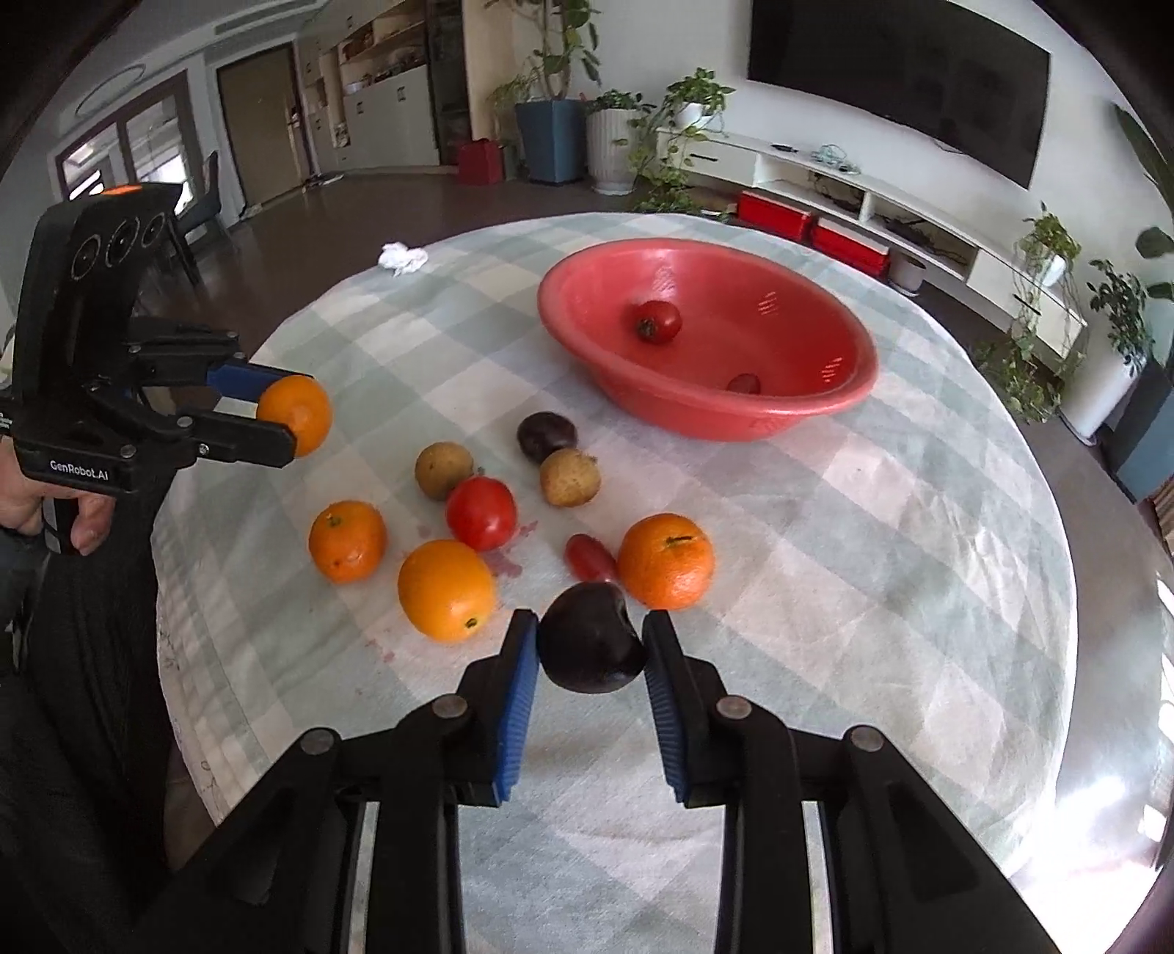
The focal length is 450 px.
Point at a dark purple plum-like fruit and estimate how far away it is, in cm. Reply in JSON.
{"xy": [591, 646], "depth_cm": 10.8}
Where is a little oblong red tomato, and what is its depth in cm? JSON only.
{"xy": [588, 558], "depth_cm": 18.3}
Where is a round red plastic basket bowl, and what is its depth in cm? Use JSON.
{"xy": [858, 390], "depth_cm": 18.1}
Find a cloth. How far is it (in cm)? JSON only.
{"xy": [807, 563], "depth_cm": 19.2}
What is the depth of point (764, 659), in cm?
16.7
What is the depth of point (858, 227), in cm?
138.1
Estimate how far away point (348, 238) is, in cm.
188.6
